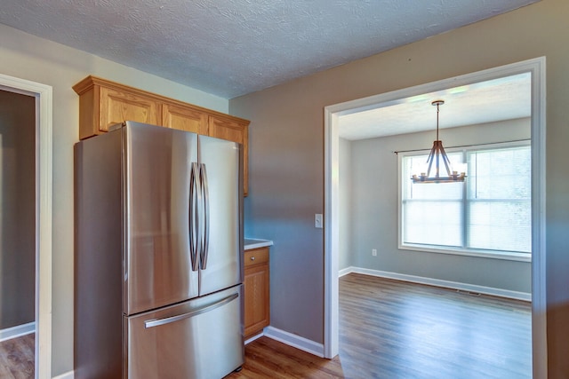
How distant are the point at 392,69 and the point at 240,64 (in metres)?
1.22

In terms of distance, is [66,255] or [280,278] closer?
[66,255]

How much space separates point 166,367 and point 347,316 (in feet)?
7.16

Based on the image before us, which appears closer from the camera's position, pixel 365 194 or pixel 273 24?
pixel 273 24

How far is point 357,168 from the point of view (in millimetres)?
5609

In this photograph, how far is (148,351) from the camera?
1816 millimetres

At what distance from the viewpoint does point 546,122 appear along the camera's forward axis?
1647 millimetres

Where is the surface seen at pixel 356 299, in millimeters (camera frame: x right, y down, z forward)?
(974, 1500, 4031)

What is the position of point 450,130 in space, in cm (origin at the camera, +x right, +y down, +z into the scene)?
(259, -92, 463)

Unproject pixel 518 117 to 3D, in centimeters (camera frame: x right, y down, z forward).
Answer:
(320, -98, 405)

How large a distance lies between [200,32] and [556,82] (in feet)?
7.06

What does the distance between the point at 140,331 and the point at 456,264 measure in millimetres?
4460

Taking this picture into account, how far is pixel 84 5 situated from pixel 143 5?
339mm

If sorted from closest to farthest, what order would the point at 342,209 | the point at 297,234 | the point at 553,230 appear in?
1. the point at 553,230
2. the point at 297,234
3. the point at 342,209

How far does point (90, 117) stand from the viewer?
6.89 feet

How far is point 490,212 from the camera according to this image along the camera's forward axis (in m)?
4.37

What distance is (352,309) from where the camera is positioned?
367cm

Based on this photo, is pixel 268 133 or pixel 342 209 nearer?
pixel 268 133

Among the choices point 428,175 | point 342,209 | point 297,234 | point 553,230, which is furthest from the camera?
point 342,209

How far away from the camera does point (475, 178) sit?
4496mm

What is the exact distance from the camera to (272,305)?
296cm

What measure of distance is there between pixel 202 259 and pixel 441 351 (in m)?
2.27

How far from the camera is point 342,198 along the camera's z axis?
542cm
